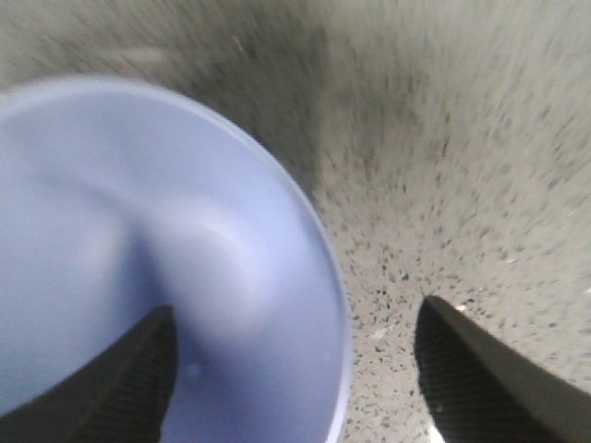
distance the spot at (17, 394) and the spot at (127, 266)
I need it in metres. 0.061 m
Is distance camera to the spot at (470, 384) smaller than 0.06 m? True or false? False
Estimate how far from the lens the spot at (127, 266) is. I need it in metres. 0.198 m
From where this photo was taken, how far away is the spot at (237, 181)? I need it in metres. 0.161 m
Estimate the distance between the camera and the spot at (214, 414). I need it in metres. 0.175 m
Q: distance between the spot at (237, 181) and the spot at (214, 414)? I need it in metres. 0.091 m
Can you tell how far the spot at (357, 130) is from the camera? I need it in metres. 0.196 m
